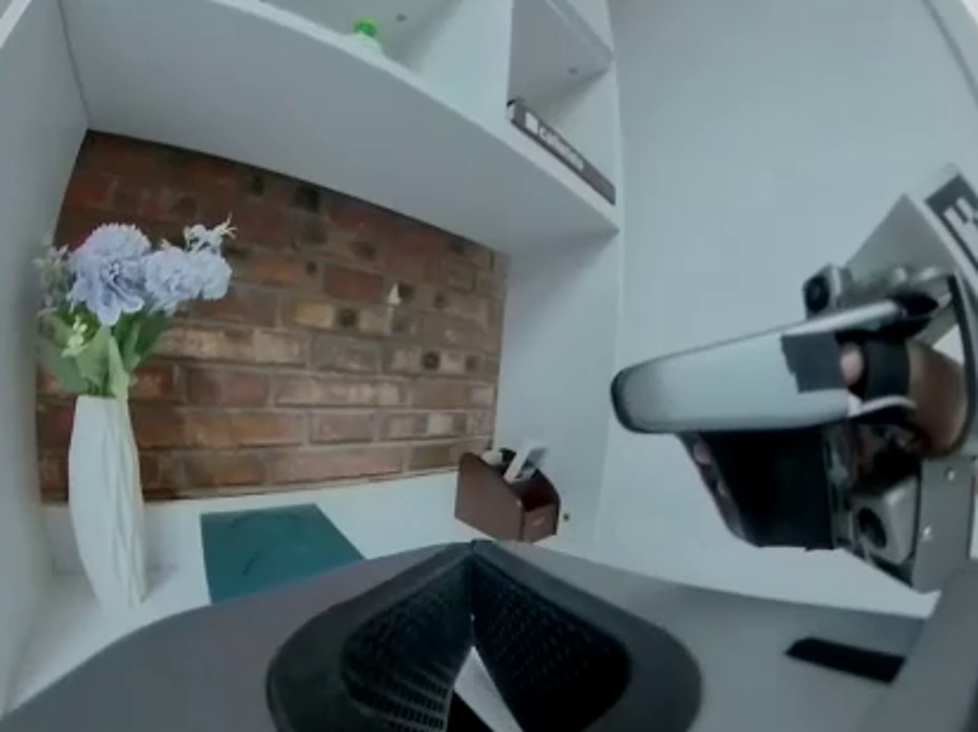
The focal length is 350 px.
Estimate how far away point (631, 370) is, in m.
0.126
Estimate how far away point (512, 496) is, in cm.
52.5
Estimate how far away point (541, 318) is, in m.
0.635
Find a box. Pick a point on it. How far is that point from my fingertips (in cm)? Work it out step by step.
Where the fingertips would meet: at (493, 536), depth ≈ 11.0 cm
Box: at (524, 510), depth ≈ 51.6 cm
Forward = object depth - fingertip depth = 51.6 - 11.0 = 40.6 cm
Right of the fingertips ≈ 7.6 cm
Down from the fingertips ≈ 15.6 cm
Total distance = sqrt(forward^2 + right^2 + down^2) = sqrt(40.6^2 + 7.6^2 + 15.6^2) = 44.2 cm
